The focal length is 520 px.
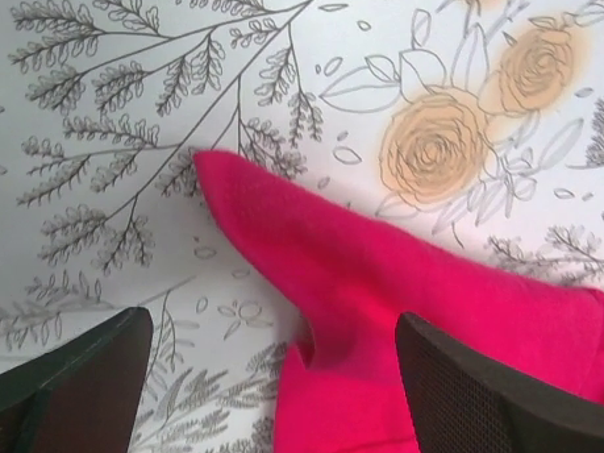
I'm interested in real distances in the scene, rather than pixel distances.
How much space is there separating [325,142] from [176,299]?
0.073 m

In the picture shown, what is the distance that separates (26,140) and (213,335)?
0.090 m

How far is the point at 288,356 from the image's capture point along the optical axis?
0.195 meters

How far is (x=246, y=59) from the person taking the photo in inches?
5.89

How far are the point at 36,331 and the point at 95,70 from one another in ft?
0.293

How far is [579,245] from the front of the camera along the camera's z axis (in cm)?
21.3

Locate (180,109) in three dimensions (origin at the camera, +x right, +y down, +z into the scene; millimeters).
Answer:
(-35, -34, 151)

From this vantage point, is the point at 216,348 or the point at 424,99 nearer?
the point at 424,99

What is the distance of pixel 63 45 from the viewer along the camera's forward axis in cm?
13.6

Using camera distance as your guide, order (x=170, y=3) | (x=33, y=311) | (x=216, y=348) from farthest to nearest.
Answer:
(x=216, y=348), (x=33, y=311), (x=170, y=3)

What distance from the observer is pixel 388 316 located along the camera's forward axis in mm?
176

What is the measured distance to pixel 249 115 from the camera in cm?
15.6

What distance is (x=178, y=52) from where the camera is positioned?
0.144m

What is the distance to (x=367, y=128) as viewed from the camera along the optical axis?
0.168 meters

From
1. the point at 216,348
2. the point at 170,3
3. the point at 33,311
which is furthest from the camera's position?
the point at 216,348

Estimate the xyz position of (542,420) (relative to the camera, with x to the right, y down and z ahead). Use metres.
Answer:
(0.033, 0.027, 0.072)

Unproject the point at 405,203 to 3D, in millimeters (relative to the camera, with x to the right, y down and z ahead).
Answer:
(36, -8, 183)

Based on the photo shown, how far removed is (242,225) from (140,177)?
3.5cm

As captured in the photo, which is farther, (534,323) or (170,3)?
(534,323)

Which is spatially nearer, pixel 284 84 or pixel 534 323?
pixel 284 84

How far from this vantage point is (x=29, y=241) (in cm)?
15.5

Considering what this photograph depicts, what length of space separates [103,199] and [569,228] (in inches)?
6.83

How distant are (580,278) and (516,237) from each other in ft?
0.141
